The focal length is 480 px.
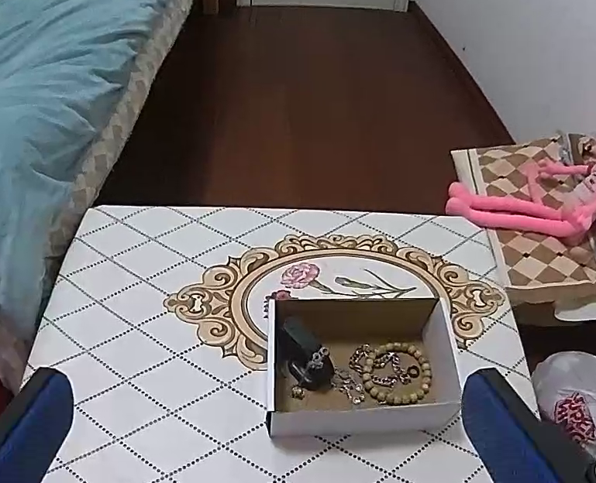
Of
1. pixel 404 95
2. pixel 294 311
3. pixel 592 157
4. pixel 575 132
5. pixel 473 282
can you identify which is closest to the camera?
pixel 294 311

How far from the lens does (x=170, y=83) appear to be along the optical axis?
174.1 centimetres

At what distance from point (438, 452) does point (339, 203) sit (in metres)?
0.953

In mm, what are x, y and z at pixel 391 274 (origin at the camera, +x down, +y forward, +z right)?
(41, 589, 117)

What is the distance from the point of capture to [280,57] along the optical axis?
1933 millimetres

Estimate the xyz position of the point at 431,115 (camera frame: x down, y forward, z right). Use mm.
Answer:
(-463, 1678, 499)

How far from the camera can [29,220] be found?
503mm

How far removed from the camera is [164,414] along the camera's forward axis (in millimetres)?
447

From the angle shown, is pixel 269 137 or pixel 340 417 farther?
pixel 269 137

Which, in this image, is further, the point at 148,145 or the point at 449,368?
the point at 148,145

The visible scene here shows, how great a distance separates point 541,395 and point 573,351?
0.657 ft

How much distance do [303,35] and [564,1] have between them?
132.2 cm

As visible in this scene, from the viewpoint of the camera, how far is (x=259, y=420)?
17.80 inches

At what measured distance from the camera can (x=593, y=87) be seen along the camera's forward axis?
99.2cm

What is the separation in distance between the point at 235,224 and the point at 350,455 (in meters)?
0.335

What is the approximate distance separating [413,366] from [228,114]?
130.8cm

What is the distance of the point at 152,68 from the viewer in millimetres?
991

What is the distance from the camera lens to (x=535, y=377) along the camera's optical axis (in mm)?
919

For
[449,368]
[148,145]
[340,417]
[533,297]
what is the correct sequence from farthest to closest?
[148,145] > [533,297] > [449,368] > [340,417]

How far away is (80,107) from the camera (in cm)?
65.1

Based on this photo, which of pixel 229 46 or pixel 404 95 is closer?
pixel 404 95

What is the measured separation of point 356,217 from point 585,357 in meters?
0.659

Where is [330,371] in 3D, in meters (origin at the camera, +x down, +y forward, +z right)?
(0.133, 0.473, 0.034)
